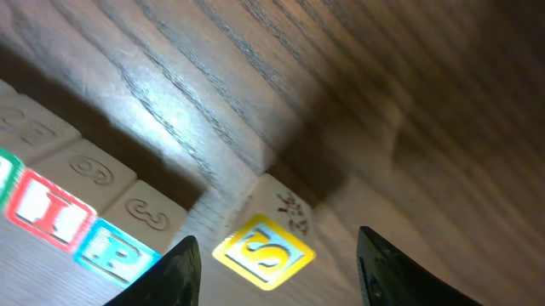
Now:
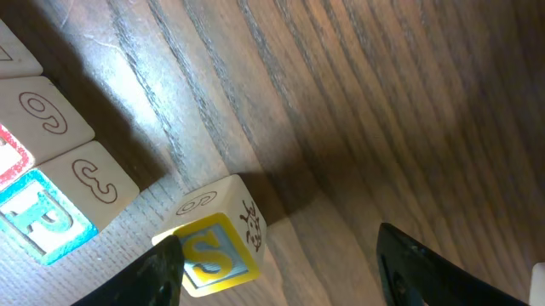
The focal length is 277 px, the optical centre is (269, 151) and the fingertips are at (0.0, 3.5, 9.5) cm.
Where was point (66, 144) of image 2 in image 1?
[117, 191]
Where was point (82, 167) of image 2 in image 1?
[134, 205]
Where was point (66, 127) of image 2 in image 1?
[112, 176]
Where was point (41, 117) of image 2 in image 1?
[91, 174]
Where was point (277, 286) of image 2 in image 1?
[331, 265]
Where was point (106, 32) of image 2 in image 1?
[118, 87]
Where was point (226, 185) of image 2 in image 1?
[257, 187]
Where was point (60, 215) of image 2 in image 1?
[128, 250]
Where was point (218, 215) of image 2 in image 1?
[256, 216]
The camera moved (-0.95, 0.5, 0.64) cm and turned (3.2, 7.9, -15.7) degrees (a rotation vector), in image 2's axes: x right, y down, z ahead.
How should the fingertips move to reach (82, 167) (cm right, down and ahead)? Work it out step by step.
In image 1: (134, 205)
Lens distortion: small
Corrected for the turn = (134, 205) rotated by (-3.2, -7.9, 15.7) degrees = (69, 178)
Parallax in x = 69 - 82 = -13 px
Pixels from centre = 69 - 269 = -200 px
Depth = (focal length · move right - pixels from centre · move ahead) / parallax = (277 · (-0.95) - (-200) · 0.64) / (-13) = (-263.15 - (-128)) / (-13) = -135.15 / (-13) = 10.4 cm
Right of the camera = (x - centre x) · depth / focal length = (82 - 269) · 10.4 / 277 = -7.0 cm
Down from the camera = (y - centre y) · depth / focal length = (167 - 151) · 10.4 / 277 = 0.6 cm
Offset = (right, down, depth) - fingertips = (-7.0, 0.6, 10.4) - (0.0, 3.5, 9.5) = (-7.0, -2.9, 0.9) cm
Between the fingers? no
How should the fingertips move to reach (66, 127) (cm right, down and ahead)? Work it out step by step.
In image 1: (112, 176)
Lens distortion: small
Corrected for the turn = (112, 176) rotated by (-3.2, -7.9, 15.7) degrees = (54, 141)
Parallax in y = 141 - 127 = 14 px
Pixels from centre = 141 - 151 = -10 px
Depth = (focal length · move down - pixels from centre · move ahead) / parallax = (277 · 0.5 - (-10) · 0.64) / 14 = (138.5 - (-6.4)) / 14 = 144.9 / 14 = 10.3 cm
Right of the camera = (x - centre x) · depth / focal length = (66 - 269) · 10.3 / 277 = -7.5 cm
Down from the camera = (y - centre y) · depth / focal length = (127 - 151) · 10.3 / 277 = -0.9 cm
Offset = (right, down, depth) - fingertips = (-7.5, -0.9, 10.3) - (0.0, 3.5, 9.5) = (-7.5, -4.4, 0.8) cm
Between the fingers? no
